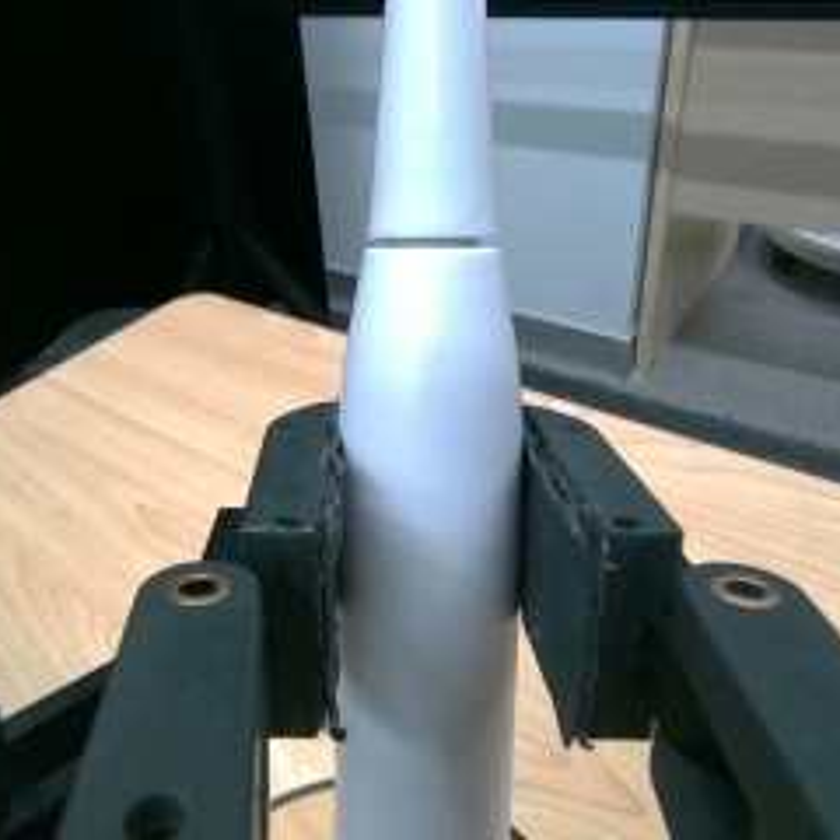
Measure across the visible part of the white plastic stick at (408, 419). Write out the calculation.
Real size ≈ 2.2 cm
Endpoints: (341, 419), (519, 420)
Apparent size = √((519 − 341)² + (420 − 419)²) = 178 px
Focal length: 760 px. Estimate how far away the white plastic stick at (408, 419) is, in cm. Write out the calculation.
Distance = focal length × real size ÷ apparent size = 760 × 2.2 ÷ 178 = 9.4 cm
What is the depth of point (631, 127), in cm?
121.0
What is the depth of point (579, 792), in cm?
24.2
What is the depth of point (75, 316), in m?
1.417
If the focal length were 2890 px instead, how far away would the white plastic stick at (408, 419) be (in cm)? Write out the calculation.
Distance = focal length × real size ÷ apparent size = 2890 × 2.2 ÷ 178 = 35.7 cm
